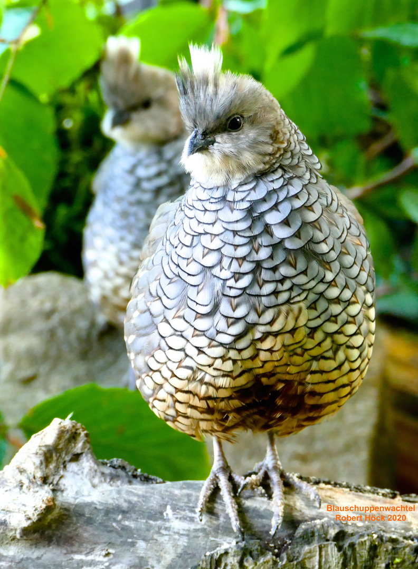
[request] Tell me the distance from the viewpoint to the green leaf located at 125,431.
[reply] Roughly 440 mm.
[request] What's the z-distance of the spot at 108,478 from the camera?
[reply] Roughly 398 mm.
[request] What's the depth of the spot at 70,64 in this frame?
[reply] Roughly 516 mm.
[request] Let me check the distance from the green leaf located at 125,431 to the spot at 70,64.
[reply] Roughly 216 mm.
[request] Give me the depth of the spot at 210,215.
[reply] Roughly 361 mm.
